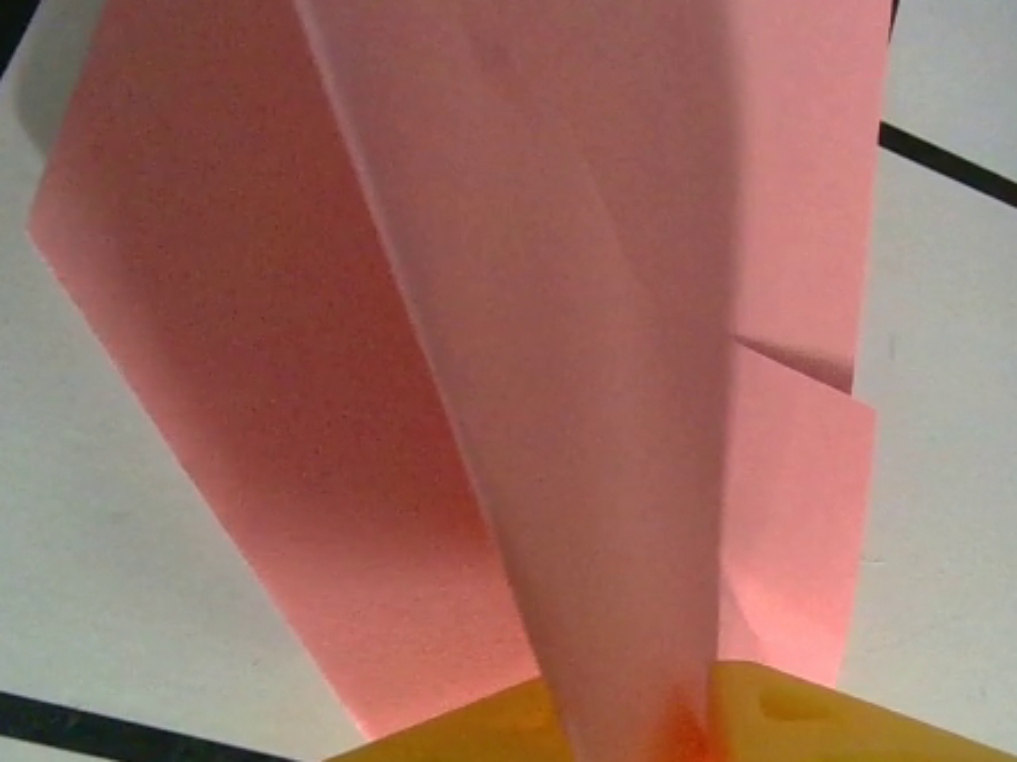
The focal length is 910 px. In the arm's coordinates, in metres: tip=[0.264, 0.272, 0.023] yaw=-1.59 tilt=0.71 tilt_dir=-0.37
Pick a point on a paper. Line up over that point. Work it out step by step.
Paper: pixel (542, 166)
Where the gripper would land: (617, 696)
Gap right in the picture ~ -0.010 m
Gap up in the picture ~ 0.062 m
Picture right, in the arm's axes = (cos(yaw), sin(yaw)) = (cos(-1.59), sin(-1.59)) = (-0.019, -1.000)
Picture up, in the arm's axes = (-sin(yaw), cos(yaw)) = (1.000, -0.019)
Move = gap right * picture right + gap up * picture up = -0.010 * (-0.019, -1.000) + 0.062 * (1.000, -0.019) = (0.062, 0.009) m
Target = tip + move = (0.264, 0.272) + (0.062, 0.009) = (0.326, 0.281) m
Distance to move = sqrt(0.062**2 + 0.009**2) = 0.063 m
Lined up already (within 0.02 m)? 0.063 >= 0.02, so no
